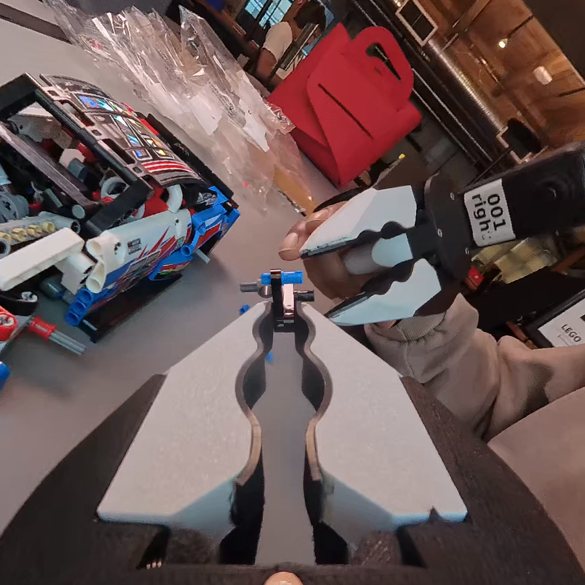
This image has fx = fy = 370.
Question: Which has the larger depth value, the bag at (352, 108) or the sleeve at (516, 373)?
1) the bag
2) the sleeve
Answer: 1

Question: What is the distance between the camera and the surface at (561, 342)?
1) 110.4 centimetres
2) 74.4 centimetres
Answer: 2

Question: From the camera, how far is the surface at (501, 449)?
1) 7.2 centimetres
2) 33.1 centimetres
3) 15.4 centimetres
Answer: 2

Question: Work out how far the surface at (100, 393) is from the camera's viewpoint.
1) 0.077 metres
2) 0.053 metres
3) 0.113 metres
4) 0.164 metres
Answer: 4

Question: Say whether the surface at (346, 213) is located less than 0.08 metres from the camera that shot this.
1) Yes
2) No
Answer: 2

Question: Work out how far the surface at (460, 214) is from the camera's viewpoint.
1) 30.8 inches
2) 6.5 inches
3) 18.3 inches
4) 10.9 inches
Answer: 4

